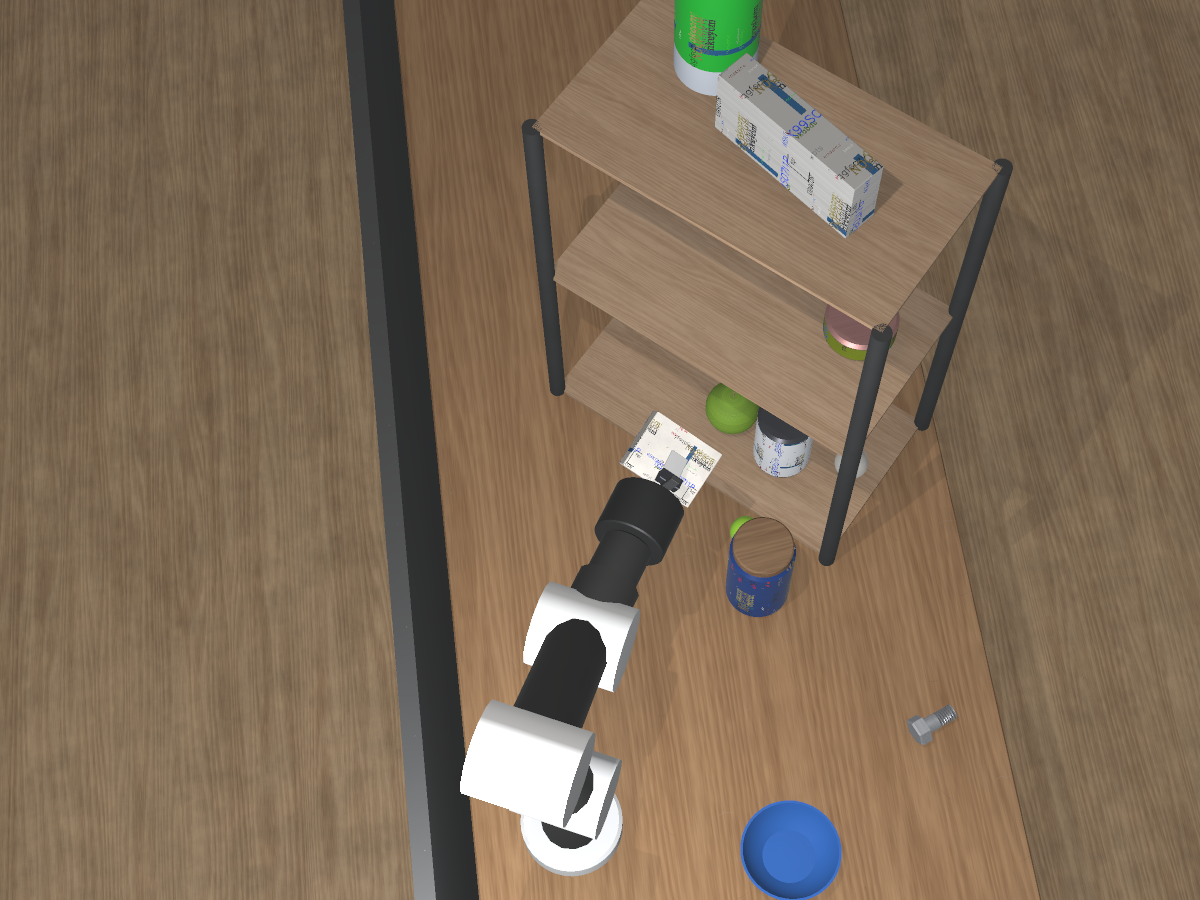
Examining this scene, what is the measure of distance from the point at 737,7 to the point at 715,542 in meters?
0.79

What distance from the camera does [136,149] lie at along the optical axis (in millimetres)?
3448

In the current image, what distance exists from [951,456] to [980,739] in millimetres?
1001

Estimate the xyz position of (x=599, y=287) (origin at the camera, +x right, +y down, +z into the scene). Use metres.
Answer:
(-0.001, -0.191, 2.139)

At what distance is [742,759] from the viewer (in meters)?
2.21

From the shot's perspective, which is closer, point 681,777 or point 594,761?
point 594,761

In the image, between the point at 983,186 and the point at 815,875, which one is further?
the point at 815,875

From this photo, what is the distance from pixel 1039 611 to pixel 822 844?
39.65 inches

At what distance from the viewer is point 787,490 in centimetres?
234.9

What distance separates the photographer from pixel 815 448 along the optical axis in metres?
2.37

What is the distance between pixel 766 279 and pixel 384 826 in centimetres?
122.6

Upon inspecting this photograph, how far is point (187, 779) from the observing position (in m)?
2.94

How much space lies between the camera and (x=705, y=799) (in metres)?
2.19

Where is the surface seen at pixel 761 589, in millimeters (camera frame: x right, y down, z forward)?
(194, 167, 2187)

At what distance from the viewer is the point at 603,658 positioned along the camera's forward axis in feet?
6.12

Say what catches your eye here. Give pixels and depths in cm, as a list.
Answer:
- bolt [930, 724]: 219.5 cm
- box [797, 145]: 176.1 cm

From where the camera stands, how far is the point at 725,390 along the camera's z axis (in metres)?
2.34
